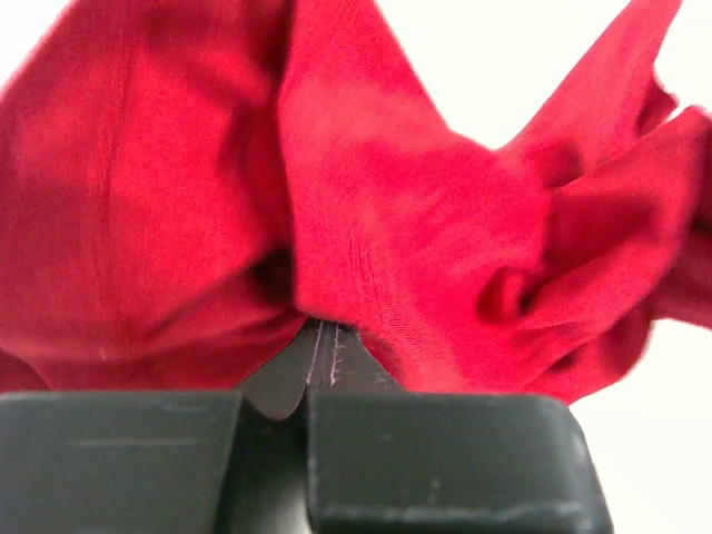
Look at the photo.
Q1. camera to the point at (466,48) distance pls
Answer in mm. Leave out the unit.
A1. 198

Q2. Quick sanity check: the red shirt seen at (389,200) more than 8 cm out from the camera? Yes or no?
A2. yes

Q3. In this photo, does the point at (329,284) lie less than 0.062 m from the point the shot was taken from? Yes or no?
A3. no

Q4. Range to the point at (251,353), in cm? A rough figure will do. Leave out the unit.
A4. 14

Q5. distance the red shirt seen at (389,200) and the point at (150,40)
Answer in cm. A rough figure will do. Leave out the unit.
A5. 9

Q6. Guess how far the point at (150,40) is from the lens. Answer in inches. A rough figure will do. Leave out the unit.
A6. 4

